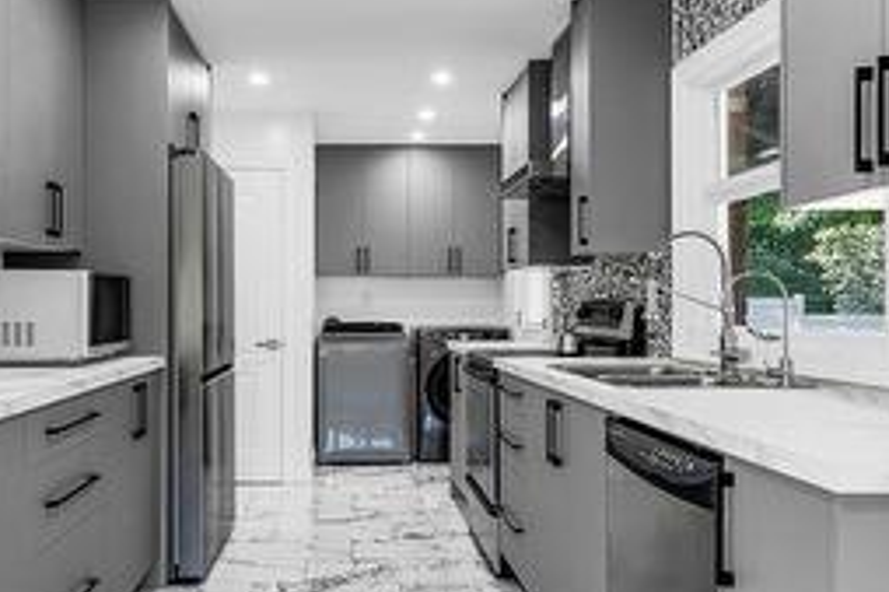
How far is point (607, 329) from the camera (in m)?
3.947
